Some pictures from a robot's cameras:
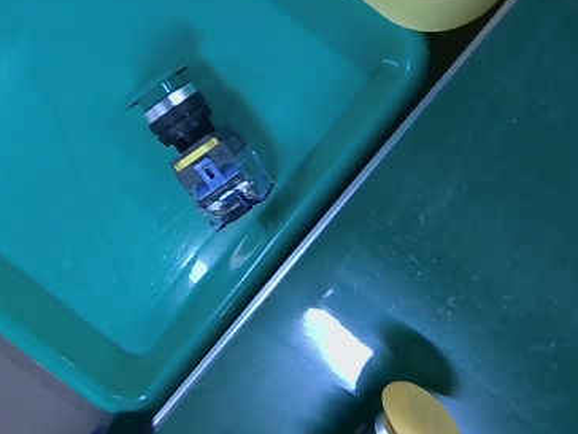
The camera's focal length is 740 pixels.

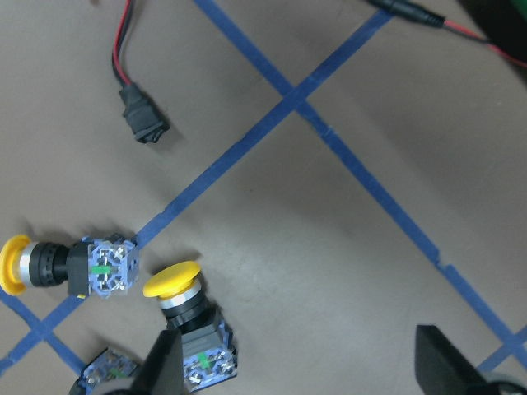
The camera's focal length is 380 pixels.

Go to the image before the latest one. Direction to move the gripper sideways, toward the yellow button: right.
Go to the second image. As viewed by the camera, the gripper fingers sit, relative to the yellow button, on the right.
